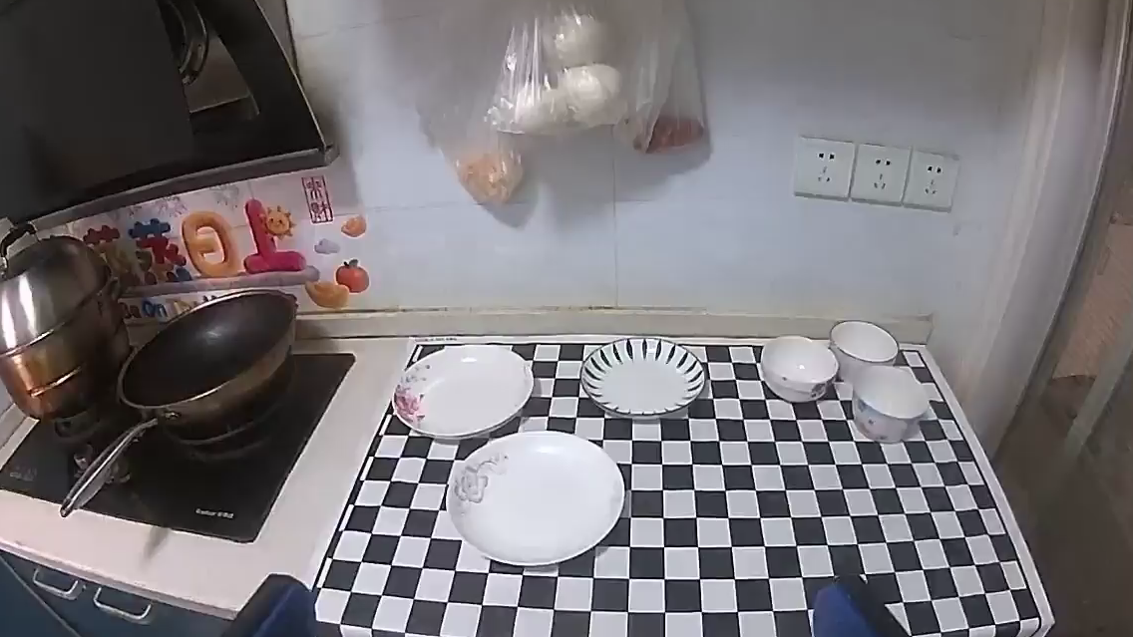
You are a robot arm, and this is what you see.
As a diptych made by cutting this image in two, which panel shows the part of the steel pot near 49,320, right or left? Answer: left
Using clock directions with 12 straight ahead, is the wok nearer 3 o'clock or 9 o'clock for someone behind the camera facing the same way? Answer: 9 o'clock
